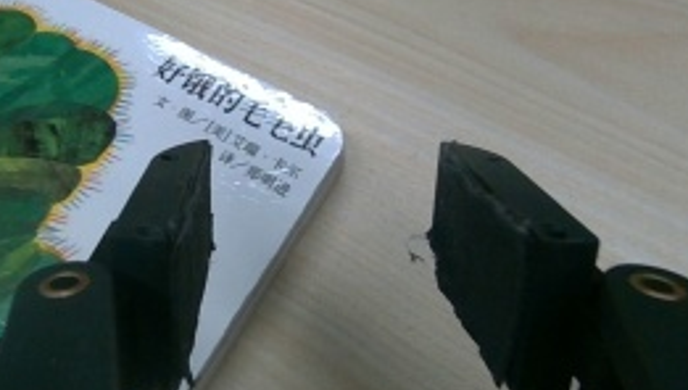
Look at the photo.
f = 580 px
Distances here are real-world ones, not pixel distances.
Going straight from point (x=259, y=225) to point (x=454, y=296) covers 6.4 cm.
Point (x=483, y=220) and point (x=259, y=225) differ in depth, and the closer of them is point (x=483, y=220).
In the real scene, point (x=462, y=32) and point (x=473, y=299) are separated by 11.2 cm, point to point.
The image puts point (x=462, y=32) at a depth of 17.6 cm.
